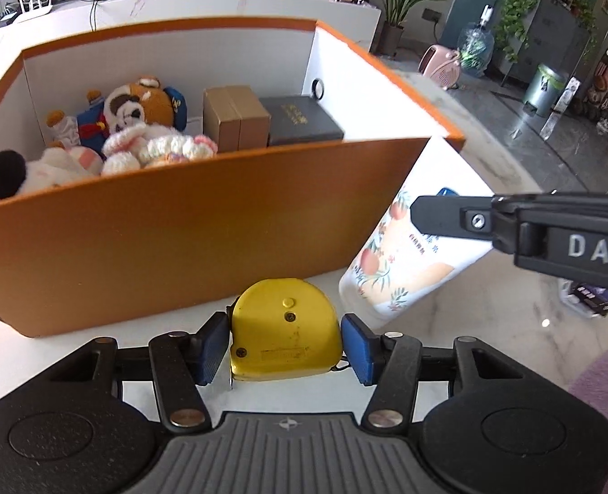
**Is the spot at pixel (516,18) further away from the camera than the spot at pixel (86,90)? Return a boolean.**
True

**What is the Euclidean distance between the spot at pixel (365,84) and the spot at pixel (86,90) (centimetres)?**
25.8

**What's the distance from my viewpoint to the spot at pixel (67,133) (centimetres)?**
23.0

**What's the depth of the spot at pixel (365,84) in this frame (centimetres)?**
25.8

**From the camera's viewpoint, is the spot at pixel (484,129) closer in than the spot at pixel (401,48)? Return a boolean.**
True

